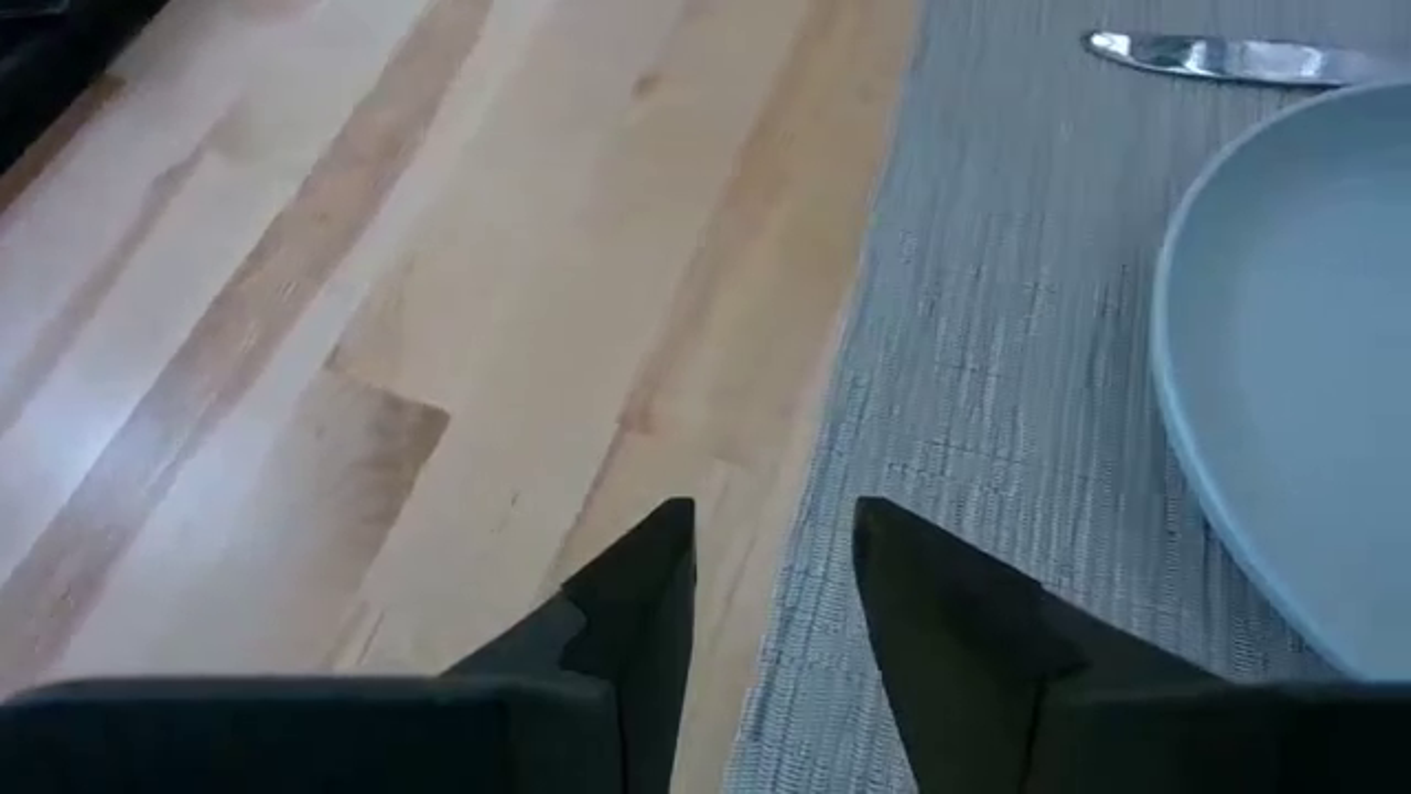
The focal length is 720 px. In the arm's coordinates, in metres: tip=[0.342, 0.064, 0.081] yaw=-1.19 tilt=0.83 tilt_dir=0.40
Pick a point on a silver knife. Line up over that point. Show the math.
Silver knife: at (1295, 65)
Going straight down, the gripper lands at: (759, 623)
Error right in the picture: about 0.186 m
Error up in the picture: about 0.179 m
Picture right, in the arm's axes = (cos(yaw), sin(yaw)) = (cos(-1.19), sin(-1.19)) = (0.372, -0.928)
Picture up, in the arm's axes = (-sin(yaw), cos(yaw)) = (0.928, 0.372)
Move = error right * picture right + error up * picture up = 0.186 * (0.372, -0.928) + 0.179 * (0.928, 0.372) = (0.235, -0.106) m
New position = tip + move = (0.342, 0.064) + (0.235, -0.106) = (0.577, -0.042) m
Distance to move = sqrt(0.235^2 + (-0.106)^2) = 0.258 m
Lined up before moving (within 0.02 m)? 0.258 >= 0.02, so no
